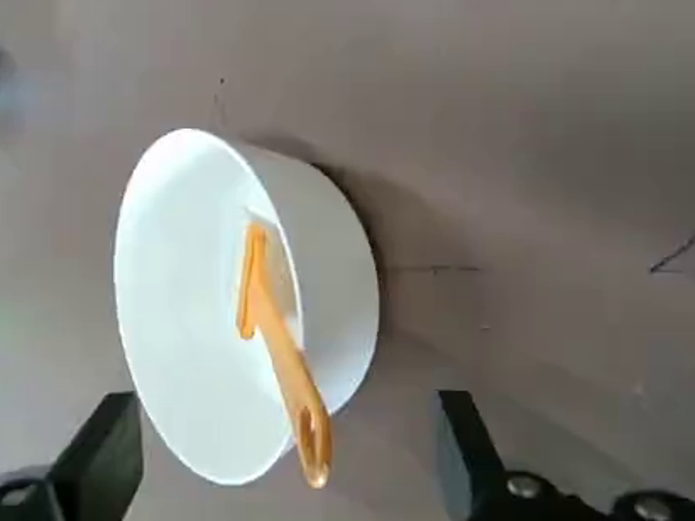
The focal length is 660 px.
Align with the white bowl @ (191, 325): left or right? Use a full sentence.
The white bowl lies to the gripper's left.
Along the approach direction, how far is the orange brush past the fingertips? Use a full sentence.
In the gripper's forward direction, the gap from the tips to the orange brush measures 3.5 centimeters.
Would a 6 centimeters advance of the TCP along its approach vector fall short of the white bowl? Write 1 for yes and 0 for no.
1
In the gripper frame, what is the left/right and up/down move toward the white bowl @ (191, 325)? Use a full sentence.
Aligning the claw with the white bowl @ (191, 325) in the tool frame takes 4.9 centimeters to the left and 2.1 centimeters down.
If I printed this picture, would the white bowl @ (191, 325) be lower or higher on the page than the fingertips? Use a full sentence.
The white bowl @ (191, 325) is higher in the picture.
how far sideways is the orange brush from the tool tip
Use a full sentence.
The off-center distance of the orange brush from the gripper centerline is 0.5 centimeters to the left.
